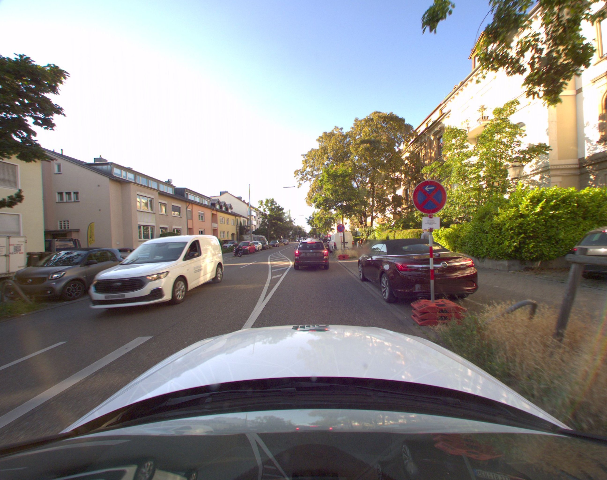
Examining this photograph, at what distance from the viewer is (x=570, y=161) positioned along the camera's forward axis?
1202cm

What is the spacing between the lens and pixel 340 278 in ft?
28.1

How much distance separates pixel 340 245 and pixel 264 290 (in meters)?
13.7

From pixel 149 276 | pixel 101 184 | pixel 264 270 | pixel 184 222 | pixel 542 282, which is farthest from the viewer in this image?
pixel 184 222

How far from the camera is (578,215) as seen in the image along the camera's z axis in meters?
7.53

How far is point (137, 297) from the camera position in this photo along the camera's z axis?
5.38 meters

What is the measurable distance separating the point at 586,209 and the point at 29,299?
16745mm

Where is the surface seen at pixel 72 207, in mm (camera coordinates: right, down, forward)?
(-22106, -2870, 21342)

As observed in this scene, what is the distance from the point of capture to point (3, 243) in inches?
371

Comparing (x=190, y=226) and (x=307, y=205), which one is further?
(x=190, y=226)

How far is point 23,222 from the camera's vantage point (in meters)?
14.9

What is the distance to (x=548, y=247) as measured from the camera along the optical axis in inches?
303

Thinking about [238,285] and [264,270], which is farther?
[264,270]

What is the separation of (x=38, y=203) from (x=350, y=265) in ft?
70.7

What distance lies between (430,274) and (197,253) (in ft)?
22.0

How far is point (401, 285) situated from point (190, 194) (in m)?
40.0

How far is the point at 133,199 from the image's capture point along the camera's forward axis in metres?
22.9

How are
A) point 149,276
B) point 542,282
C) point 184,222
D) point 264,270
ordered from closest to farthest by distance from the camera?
point 149,276 → point 542,282 → point 264,270 → point 184,222

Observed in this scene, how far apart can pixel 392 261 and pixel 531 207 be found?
6431mm

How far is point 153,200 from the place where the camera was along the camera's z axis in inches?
1020

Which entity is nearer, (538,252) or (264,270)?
(538,252)

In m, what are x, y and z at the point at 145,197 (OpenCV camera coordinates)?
(-17.75, -4.43, 24.77)

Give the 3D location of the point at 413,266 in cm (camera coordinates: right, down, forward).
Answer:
(214, 56, 461)
